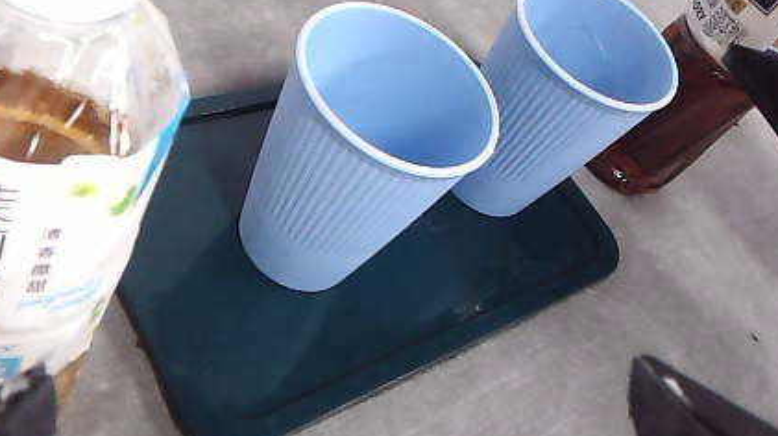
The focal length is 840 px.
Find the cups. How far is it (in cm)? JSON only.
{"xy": [359, 146], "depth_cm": 28.3}
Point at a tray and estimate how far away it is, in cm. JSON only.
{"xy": [294, 368], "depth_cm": 34.6}
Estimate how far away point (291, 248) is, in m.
0.343
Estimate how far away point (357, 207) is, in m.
0.308
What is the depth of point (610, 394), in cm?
41.2
